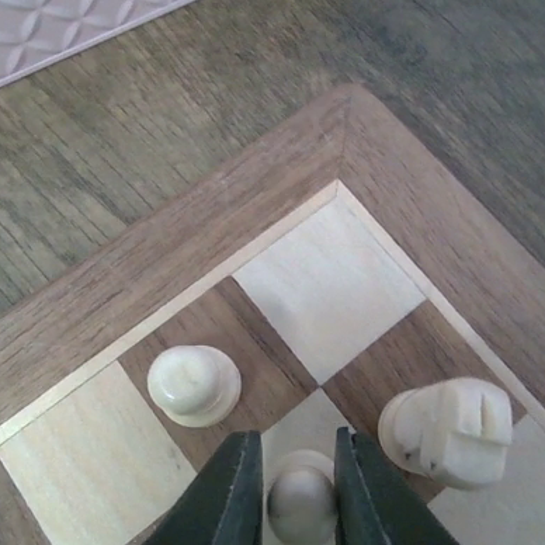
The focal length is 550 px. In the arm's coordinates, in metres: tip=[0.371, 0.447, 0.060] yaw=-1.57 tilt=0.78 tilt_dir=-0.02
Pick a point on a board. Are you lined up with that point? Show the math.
Board: at (333, 259)
Going straight down, the gripper lands at: (297, 464)
Gap right in the image ≈ 0.009 m
Gap up in the image ≈ 0.042 m
Image right, in the arm's axes = (cos(yaw), sin(yaw)) = (cos(-1.57), sin(-1.57)) = (0.001, -1.000)
Image up, in the arm's axes = (-sin(yaw), cos(yaw)) = (1.000, 0.001)
Move = gap right × image right + gap up × image up = 0.009 × (0.001, -1.000) + 0.042 × (1.000, 0.001) = (0.042, -0.009) m
Goal = tip + move = (0.371, 0.447) + (0.042, -0.009) = (0.413, 0.438) m
Distance to move = √(0.042² + (-0.009)²) = 0.043 m
Lined up (within 0.02 m)? 0.043 ≥ 0.02, so no
